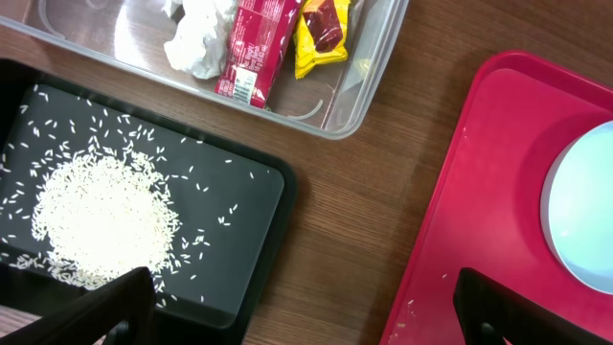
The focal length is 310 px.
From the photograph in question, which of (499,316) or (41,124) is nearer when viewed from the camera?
(499,316)

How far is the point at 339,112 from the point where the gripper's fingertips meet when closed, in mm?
210

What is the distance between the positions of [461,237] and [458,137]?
10.4cm

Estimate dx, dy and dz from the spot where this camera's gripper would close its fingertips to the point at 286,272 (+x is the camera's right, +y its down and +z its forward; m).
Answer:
(-0.019, 0.064, 0.211)

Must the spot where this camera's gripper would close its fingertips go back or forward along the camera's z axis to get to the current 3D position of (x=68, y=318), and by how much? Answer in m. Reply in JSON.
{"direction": "back", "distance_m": 0.032}

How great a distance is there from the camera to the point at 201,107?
29.3cm

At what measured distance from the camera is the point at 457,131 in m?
0.309

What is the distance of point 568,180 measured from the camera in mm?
330

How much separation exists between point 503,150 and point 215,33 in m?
0.304

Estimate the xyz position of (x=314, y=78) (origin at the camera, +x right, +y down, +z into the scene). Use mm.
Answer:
(7, -92, 302)

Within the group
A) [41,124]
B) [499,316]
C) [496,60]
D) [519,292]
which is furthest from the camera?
[519,292]

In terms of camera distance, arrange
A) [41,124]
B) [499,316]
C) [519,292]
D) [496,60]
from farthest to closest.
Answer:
[519,292] → [496,60] → [41,124] → [499,316]

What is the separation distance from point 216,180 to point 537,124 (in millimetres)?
339

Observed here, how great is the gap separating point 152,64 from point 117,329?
26.7 cm

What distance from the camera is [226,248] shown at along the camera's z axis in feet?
0.969

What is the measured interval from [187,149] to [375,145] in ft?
0.598

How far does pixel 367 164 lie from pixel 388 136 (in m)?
0.036

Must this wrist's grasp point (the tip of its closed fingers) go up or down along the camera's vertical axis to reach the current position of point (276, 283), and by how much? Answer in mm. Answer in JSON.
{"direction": "down", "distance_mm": 74}

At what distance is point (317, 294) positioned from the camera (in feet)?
1.018

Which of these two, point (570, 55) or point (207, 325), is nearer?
point (207, 325)

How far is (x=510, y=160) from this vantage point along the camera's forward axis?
1.072 ft

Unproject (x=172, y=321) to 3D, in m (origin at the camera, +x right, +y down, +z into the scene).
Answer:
(-0.126, 0.139, 0.289)

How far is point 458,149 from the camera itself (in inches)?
12.60

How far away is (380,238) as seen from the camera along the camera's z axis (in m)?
0.316

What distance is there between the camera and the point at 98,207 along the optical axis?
0.923 feet

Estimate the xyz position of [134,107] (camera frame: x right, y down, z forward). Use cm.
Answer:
(-15.8, -6.0, 28.3)

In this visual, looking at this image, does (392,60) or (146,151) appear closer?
(146,151)
